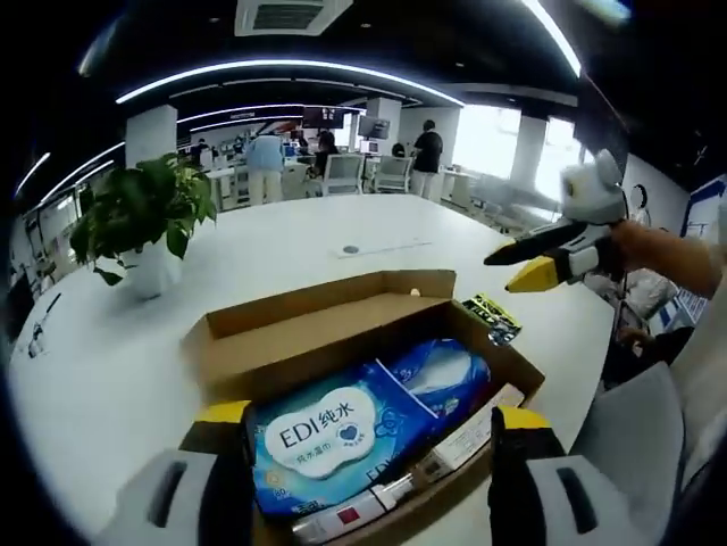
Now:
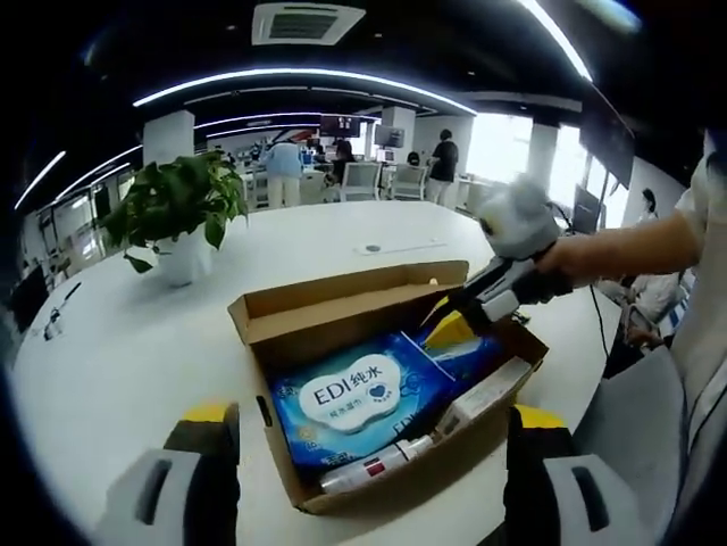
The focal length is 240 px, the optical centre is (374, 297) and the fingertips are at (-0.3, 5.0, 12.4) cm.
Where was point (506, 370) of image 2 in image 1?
[496, 404]
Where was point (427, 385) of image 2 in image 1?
[405, 425]
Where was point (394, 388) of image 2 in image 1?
[367, 429]
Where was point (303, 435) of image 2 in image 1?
[271, 480]
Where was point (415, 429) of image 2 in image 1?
[391, 474]
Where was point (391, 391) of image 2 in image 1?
[363, 434]
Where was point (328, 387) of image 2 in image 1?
[295, 427]
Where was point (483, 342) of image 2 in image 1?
[471, 370]
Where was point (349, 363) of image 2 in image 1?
[317, 398]
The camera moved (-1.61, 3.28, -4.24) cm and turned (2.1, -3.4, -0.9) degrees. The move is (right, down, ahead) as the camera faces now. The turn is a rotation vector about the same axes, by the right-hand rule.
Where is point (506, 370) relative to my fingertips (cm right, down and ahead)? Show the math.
Match in image 1: (496, 404)
Lens distortion: too large to triangulate
Estimated depth ≈ 22.7 cm
Right of the camera ≈ 14.4 cm
Down from the camera ≈ 8.0 cm
From the fingertips = (right, down, depth) − fingertips = (14.4, 8.0, 22.7) − (-0.3, 5.0, 12.4) = (14.7, 3.0, 10.3) cm
If I closed now, would that point be between the fingertips? no
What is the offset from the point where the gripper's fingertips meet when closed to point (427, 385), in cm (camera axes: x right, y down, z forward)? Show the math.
Match in image 1: (405, 425)
Lens distortion: too large to triangulate
Estimated depth ≈ 23.3 cm
Right of the camera ≈ 5.5 cm
Down from the camera ≈ 9.0 cm
From the fingertips = (right, down, depth) − fingertips = (5.5, 9.0, 23.3) − (-0.3, 5.0, 12.4) = (5.8, 4.0, 10.9) cm
If I closed now, would that point be between the fingertips? no
